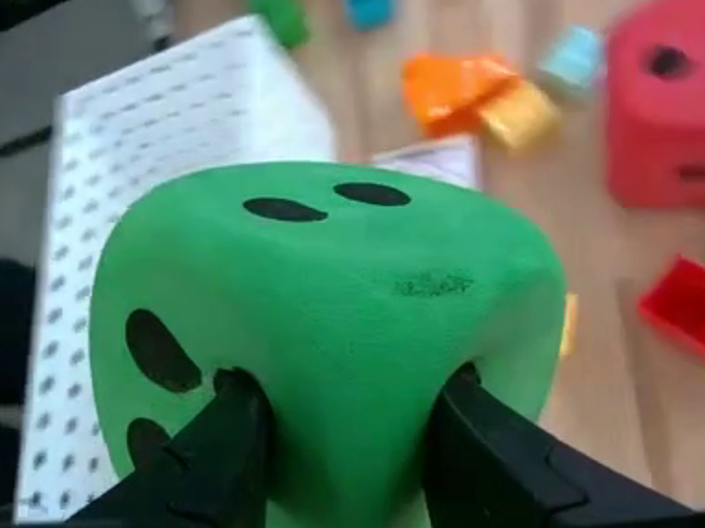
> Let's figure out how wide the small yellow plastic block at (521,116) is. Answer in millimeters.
It's about 37 millimeters across.
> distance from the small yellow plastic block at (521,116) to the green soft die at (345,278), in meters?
About 0.317 meters apart.
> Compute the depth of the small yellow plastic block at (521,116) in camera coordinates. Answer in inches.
That's 13.8 inches.
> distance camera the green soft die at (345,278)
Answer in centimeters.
Around 7.9 centimeters.
